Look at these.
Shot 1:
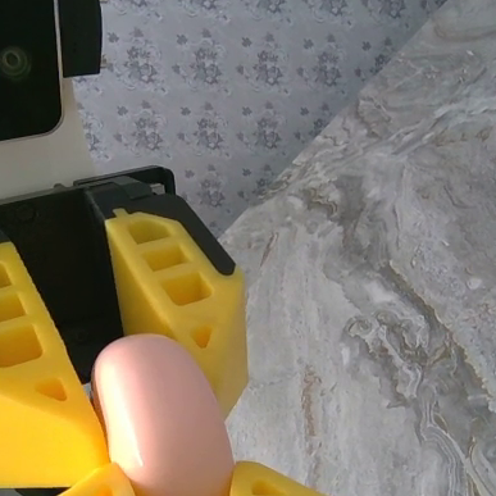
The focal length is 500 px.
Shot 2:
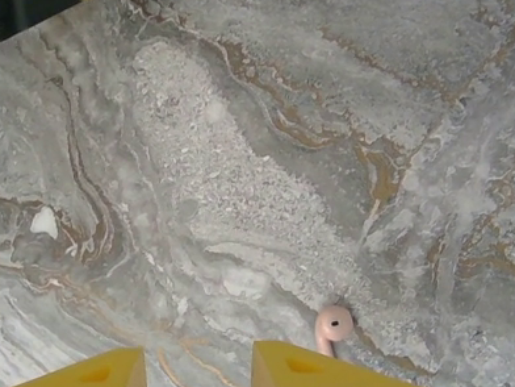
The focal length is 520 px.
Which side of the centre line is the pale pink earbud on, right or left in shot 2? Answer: Right.
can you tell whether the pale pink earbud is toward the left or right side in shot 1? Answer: Left.
